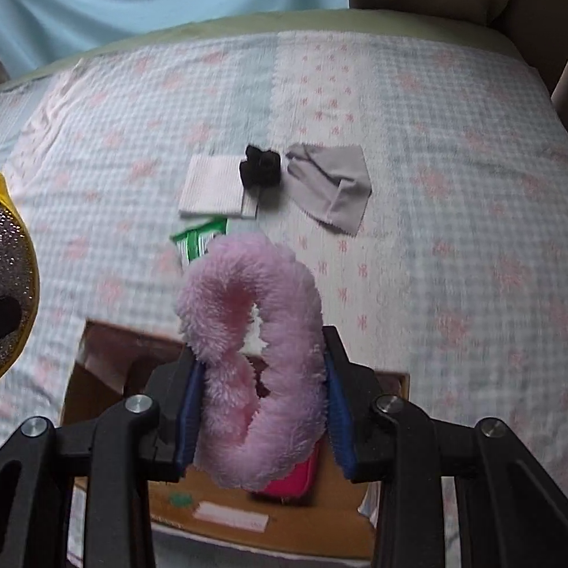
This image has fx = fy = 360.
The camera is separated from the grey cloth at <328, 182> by 0.447 meters.
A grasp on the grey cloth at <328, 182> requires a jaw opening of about 0.112 meters.
